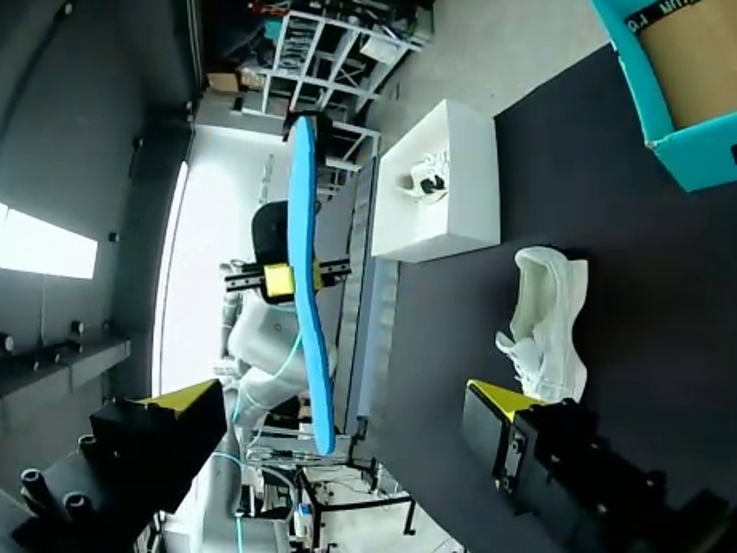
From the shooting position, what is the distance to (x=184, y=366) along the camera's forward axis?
431.8cm

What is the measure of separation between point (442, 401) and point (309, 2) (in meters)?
3.263

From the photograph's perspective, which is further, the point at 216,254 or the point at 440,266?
the point at 216,254

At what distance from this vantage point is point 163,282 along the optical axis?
13.640ft

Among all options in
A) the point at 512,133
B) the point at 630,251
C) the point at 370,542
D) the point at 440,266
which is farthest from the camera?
the point at 370,542

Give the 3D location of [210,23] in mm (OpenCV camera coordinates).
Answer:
(-2033, -3349, 3131)

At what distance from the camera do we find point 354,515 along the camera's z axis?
3078 millimetres

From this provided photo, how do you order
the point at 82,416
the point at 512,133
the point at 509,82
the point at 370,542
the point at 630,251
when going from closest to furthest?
the point at 630,251 < the point at 512,133 < the point at 509,82 < the point at 370,542 < the point at 82,416

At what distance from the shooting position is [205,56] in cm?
371.6

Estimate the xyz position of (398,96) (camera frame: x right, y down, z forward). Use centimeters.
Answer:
(35.9, -195.6, 329.5)

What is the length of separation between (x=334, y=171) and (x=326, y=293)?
9.935 feet

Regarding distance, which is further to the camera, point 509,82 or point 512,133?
point 509,82

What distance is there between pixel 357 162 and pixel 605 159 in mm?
4179

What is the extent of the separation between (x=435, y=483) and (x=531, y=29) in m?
2.264

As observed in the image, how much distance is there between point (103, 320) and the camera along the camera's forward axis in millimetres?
3636

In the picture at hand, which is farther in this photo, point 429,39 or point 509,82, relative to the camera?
point 429,39

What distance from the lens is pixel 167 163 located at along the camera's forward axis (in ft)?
13.835

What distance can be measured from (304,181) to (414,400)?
80.8 centimetres

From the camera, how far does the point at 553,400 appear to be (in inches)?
16.08

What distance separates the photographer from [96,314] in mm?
3440

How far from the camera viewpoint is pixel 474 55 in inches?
79.37

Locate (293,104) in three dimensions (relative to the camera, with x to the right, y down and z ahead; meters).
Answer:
(-1.042, -2.446, 4.256)

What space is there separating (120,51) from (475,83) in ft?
12.508
